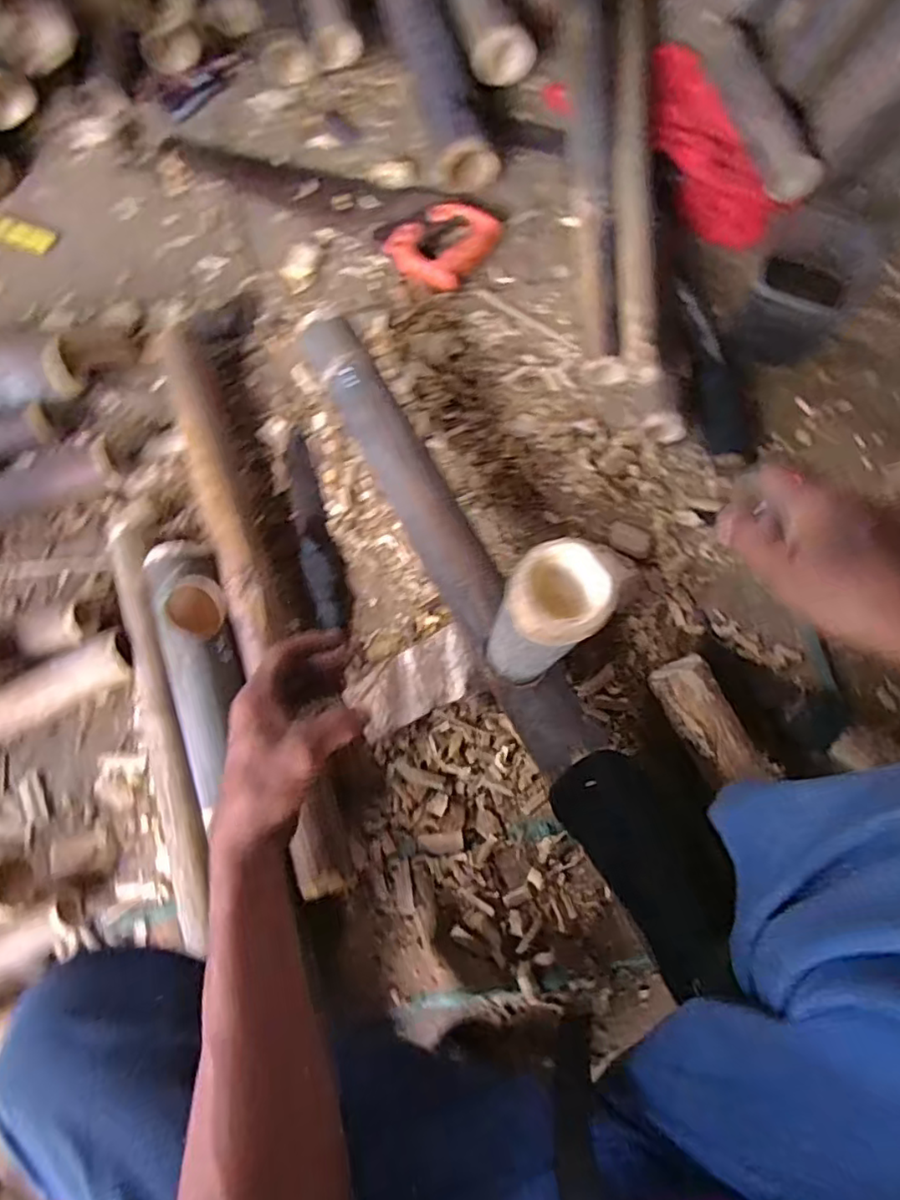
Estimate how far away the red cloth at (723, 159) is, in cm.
81.5
